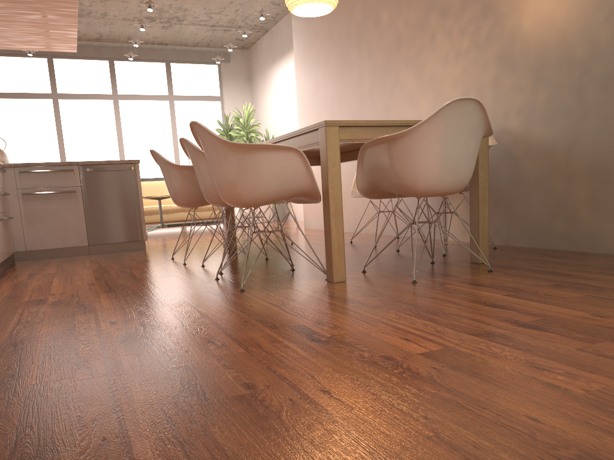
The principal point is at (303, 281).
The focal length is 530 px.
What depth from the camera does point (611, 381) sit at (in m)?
1.20

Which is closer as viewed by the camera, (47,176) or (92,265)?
(92,265)

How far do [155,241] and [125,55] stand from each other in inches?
202

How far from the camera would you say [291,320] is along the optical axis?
1.97m

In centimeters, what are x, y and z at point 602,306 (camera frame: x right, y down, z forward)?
(107, 9, 190)

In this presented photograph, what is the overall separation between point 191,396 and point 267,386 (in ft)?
0.60

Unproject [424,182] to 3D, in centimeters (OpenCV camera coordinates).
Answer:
(60, -48, 260)

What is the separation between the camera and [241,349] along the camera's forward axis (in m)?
1.63

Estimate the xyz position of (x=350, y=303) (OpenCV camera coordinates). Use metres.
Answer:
(0.20, 0.09, 2.21)

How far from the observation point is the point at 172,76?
1013 centimetres

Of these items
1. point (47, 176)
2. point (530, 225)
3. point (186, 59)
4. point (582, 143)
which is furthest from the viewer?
point (186, 59)

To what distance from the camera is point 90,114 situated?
31.6 ft

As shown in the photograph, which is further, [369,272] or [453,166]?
[369,272]

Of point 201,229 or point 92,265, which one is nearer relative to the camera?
point 92,265

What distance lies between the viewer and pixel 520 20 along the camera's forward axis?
356 cm

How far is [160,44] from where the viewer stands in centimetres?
994

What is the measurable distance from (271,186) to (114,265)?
2006 millimetres

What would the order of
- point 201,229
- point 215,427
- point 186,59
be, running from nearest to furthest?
1. point 215,427
2. point 201,229
3. point 186,59

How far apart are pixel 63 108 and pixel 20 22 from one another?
3.50 m

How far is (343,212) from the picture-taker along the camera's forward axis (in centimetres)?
620

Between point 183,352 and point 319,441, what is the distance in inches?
29.9

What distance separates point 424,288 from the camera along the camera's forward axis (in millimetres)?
2437

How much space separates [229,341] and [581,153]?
2.66 m
